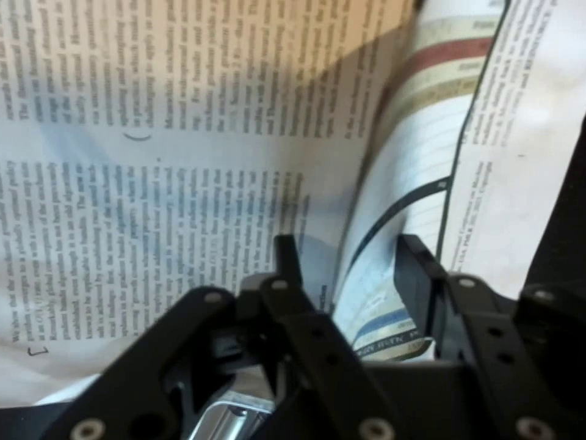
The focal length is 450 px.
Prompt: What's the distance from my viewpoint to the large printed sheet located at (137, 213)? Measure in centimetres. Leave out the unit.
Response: 15.9

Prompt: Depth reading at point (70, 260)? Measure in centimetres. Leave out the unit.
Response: 16.0

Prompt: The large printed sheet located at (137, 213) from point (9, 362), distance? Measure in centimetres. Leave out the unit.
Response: 8.1

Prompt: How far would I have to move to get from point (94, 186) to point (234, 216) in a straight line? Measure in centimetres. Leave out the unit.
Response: 5.0

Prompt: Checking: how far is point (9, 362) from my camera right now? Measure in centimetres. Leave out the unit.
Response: 17.0

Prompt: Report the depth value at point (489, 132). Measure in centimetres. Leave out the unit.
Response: 17.2

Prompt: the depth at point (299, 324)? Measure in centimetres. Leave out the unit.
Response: 10.0

